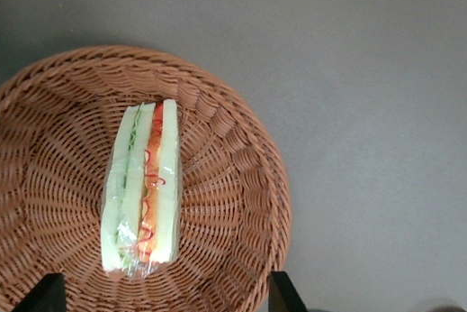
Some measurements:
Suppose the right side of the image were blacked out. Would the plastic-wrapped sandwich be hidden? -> no
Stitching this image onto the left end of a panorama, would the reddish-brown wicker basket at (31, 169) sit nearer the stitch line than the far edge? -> no
